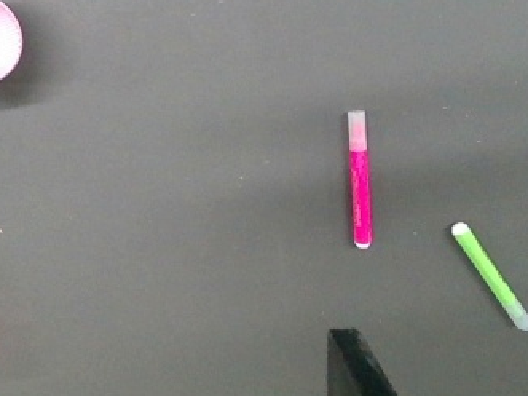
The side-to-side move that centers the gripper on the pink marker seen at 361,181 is 170 mm right.
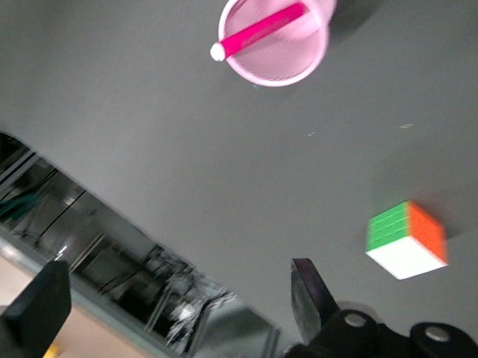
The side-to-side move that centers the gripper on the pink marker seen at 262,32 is 57 mm right.
